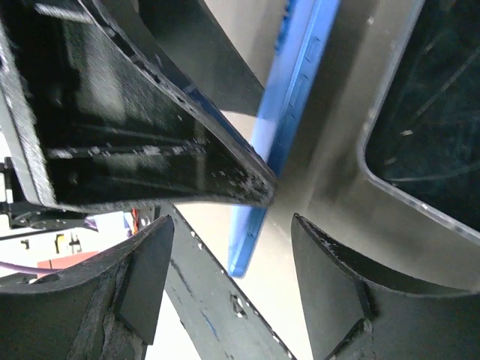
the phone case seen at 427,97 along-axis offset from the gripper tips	0.7 centimetres
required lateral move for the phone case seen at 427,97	right
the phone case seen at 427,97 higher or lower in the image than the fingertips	higher
